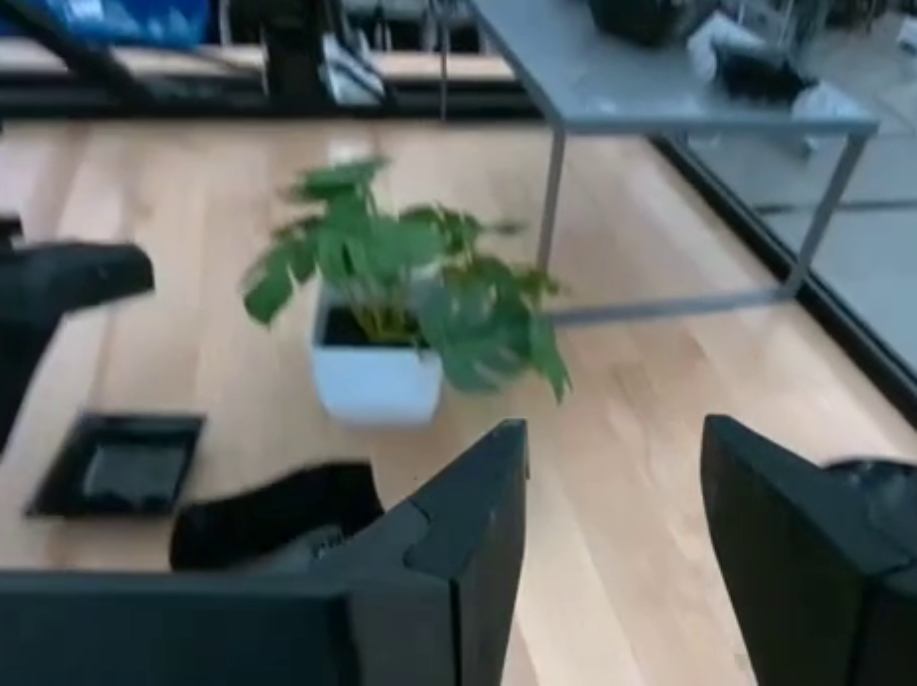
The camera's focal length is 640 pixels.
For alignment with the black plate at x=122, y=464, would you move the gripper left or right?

left

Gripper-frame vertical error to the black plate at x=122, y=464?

down 4.6 inches

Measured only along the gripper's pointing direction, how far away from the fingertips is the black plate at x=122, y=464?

approximately 6.9 inches

